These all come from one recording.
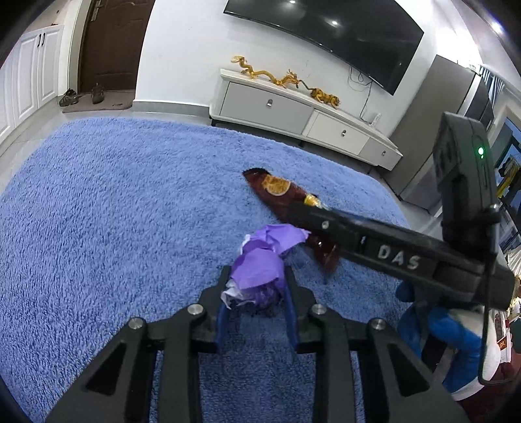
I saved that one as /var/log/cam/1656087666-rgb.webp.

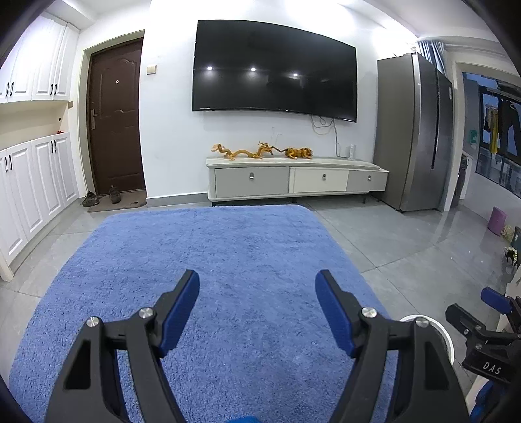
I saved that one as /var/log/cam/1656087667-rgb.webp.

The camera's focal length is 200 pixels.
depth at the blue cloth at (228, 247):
37.7 cm.
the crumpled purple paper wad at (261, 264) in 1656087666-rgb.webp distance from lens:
10.3 cm.
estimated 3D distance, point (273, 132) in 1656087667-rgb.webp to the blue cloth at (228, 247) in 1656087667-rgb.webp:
155.2 cm.
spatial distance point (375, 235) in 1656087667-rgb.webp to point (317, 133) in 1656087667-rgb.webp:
109.5 cm.
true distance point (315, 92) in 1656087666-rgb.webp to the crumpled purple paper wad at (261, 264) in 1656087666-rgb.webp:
153.1 cm.
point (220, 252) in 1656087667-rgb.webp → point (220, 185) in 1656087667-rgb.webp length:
118.6 cm.
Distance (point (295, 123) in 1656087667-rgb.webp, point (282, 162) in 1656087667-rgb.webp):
48.7 cm.
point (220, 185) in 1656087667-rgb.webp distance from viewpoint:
148.5 cm.
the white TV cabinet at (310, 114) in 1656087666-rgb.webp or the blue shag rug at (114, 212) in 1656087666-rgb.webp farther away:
The white TV cabinet.
